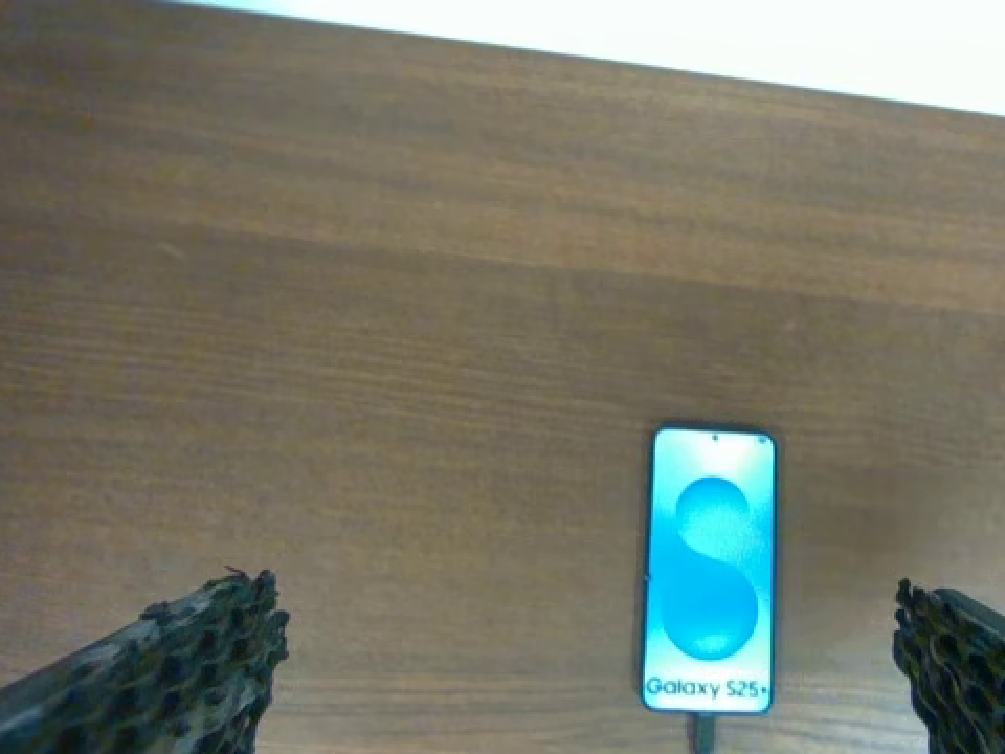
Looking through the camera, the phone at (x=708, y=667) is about 38 cm away.
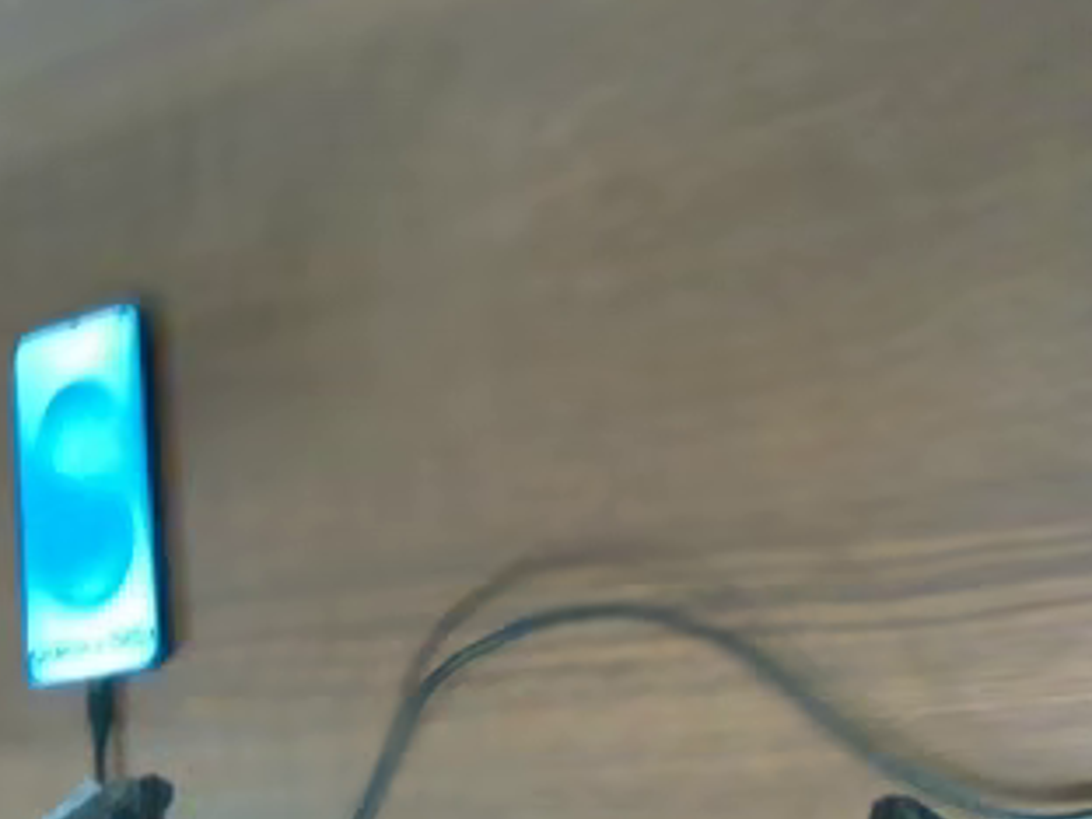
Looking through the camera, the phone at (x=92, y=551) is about 49 cm away.
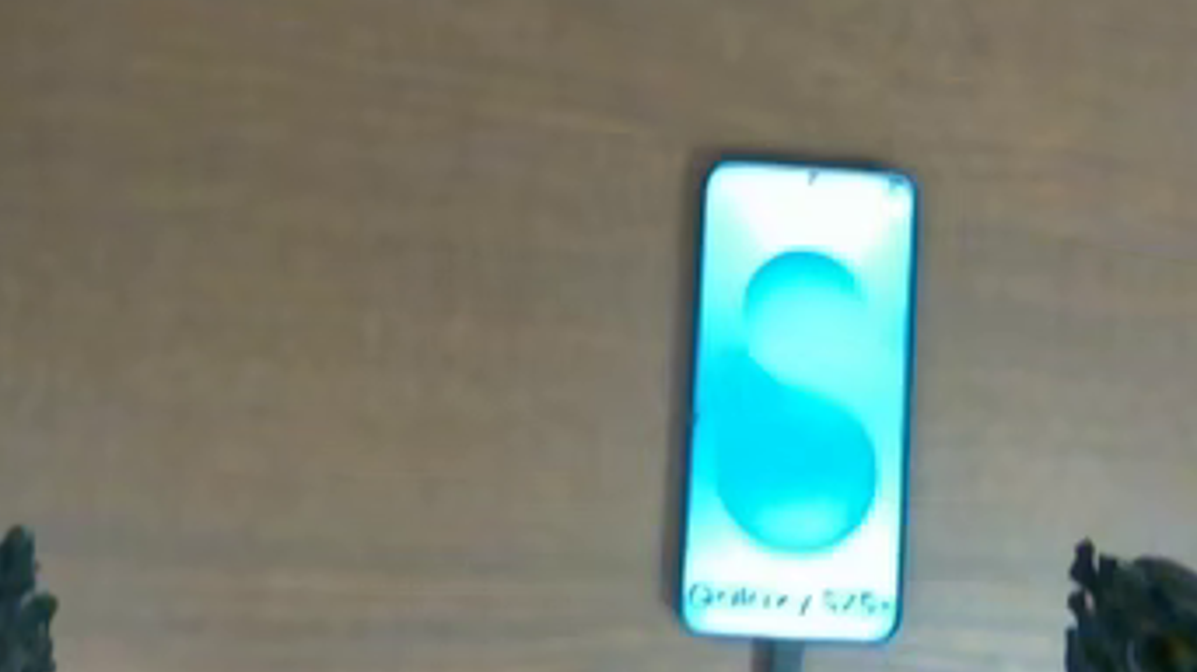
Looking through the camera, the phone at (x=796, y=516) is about 38 cm away.
